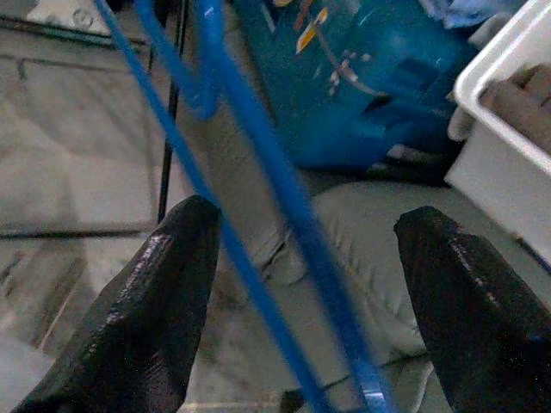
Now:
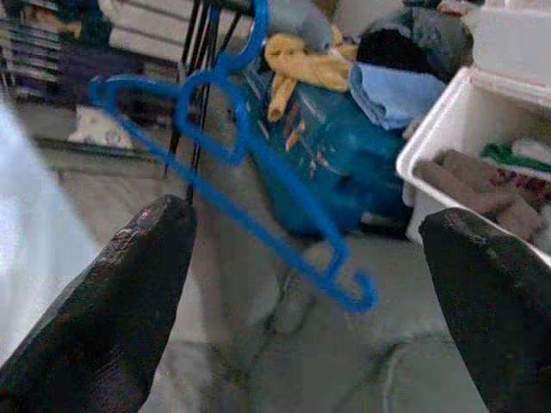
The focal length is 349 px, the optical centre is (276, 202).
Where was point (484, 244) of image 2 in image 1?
on the gripper
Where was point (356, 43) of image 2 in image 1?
out of view
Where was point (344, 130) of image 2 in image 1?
[386, 26]
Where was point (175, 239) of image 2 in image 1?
on the gripper
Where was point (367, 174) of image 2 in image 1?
[409, 95]
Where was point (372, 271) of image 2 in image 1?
hidden
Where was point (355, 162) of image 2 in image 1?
[395, 78]
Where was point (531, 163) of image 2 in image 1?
out of view
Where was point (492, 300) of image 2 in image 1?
on the gripper
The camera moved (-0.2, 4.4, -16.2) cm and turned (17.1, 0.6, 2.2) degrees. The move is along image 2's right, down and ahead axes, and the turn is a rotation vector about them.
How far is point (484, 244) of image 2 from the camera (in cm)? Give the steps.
Match in image 1: it moves with the camera, so can't triangulate
Depth: about 7.3 cm
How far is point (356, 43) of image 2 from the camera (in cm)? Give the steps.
Match in image 1: out of view, so can't triangulate
Depth: about 87.8 cm
